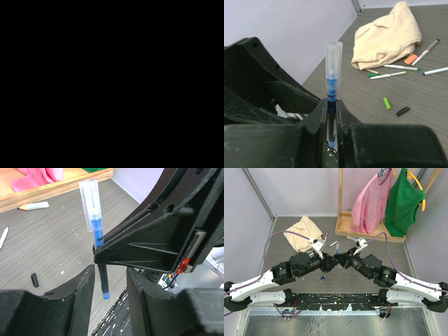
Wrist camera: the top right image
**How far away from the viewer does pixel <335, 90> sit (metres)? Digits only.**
0.13

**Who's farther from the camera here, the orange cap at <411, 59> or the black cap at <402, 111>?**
orange cap

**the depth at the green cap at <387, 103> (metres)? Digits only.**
0.45

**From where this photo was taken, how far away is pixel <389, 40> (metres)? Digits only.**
0.55

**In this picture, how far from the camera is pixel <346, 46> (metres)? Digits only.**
0.73

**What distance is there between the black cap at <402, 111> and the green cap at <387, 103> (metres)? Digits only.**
0.05

